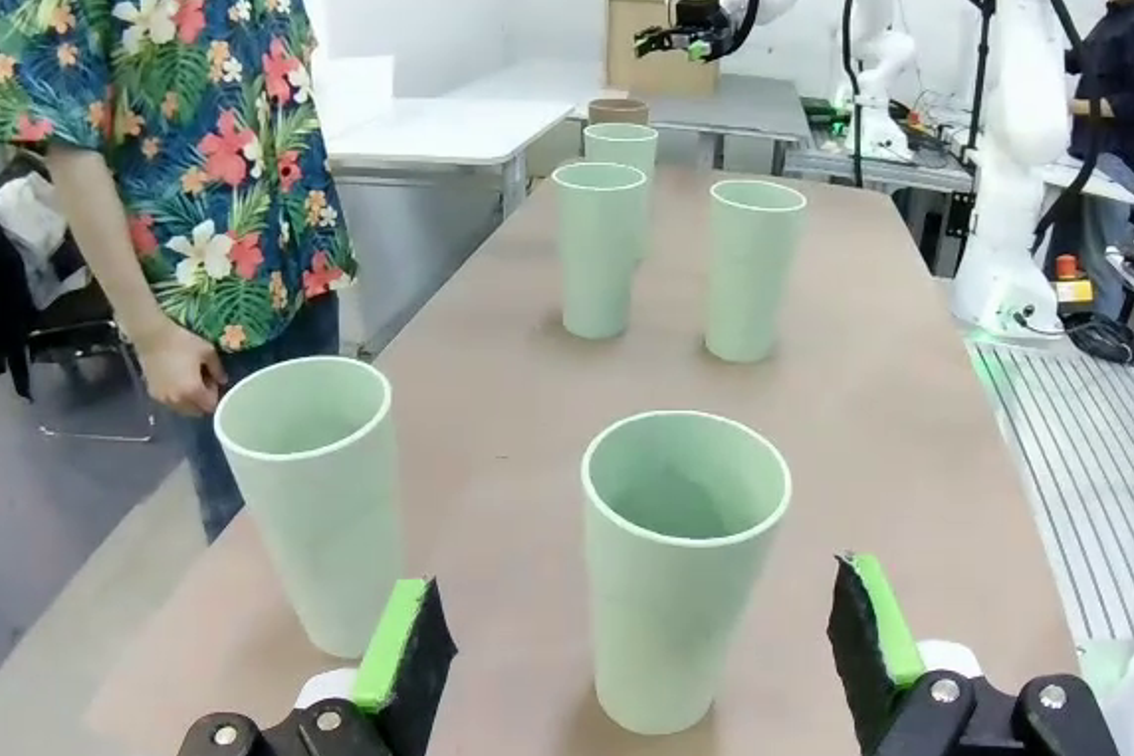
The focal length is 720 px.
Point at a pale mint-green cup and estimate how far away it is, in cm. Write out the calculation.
Pixel: (688, 491)
Edges: (589, 576), (761, 567)
Span in pixels = √((761 − 589)² + (576 − 567)²) = 172 px
Actual span ≈ 7.2 cm
Depth = focal length × actual span ÷ span in pixels = 720 × 7.2 ÷ 172 = 30.1 cm
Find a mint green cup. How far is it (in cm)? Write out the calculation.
Pixel: (591, 256)
Edges: (599, 163), (599, 338)
Span in pixels = 338 − 163 = 175 px
Actual span ≈ 17.3 cm
Depth = focal length × actual span ÷ span in pixels = 720 × 17.3 ÷ 175 = 71.2 cm
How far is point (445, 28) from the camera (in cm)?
280.4
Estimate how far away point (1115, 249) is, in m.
1.106
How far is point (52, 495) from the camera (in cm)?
179.5
